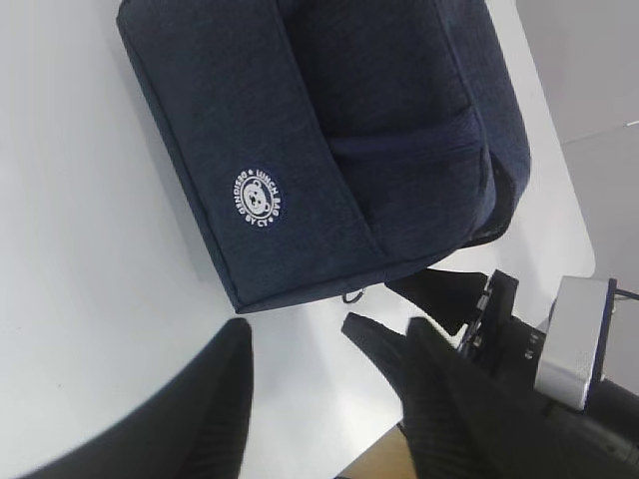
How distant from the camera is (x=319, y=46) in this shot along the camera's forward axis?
21.9 cm

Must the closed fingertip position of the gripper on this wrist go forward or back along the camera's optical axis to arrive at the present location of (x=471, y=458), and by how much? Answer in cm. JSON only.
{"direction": "back", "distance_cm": 4.8}

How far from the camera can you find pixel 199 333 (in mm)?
340

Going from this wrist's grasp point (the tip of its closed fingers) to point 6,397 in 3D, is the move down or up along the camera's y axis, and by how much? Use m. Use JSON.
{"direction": "down", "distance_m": 0.062}

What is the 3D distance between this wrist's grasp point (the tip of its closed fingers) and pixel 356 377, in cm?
32.0

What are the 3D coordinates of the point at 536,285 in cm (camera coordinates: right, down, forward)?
(28.9, 8.3, 65.8)

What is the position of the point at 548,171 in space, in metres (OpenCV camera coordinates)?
(0.343, -0.078, 0.741)

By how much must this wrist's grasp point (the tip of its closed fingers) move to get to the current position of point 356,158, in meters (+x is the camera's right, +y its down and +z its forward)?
(0.015, -0.062, 0.111)

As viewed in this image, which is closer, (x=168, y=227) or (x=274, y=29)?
(x=274, y=29)

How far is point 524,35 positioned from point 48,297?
2.502ft

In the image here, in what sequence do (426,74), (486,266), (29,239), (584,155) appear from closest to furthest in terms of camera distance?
(426,74) → (29,239) → (486,266) → (584,155)

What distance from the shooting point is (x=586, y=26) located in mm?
746

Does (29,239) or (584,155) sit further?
(584,155)

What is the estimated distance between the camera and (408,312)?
479 mm

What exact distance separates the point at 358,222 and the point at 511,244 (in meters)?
0.458

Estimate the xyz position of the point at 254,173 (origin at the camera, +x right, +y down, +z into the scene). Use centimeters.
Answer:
(-3.5, -2.7, 26.4)

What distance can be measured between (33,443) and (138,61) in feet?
0.749

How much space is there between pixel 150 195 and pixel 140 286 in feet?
0.204

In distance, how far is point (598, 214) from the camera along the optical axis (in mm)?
832

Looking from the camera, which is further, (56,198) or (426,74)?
(56,198)

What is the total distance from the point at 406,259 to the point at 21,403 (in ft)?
0.733

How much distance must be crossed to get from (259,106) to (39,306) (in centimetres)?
17.2

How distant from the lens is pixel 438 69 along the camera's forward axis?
20.4cm

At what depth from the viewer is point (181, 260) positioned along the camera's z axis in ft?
1.117

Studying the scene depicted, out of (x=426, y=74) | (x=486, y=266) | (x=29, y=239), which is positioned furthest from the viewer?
(x=486, y=266)

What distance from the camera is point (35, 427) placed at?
27.3 cm

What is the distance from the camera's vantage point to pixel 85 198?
0.309 m
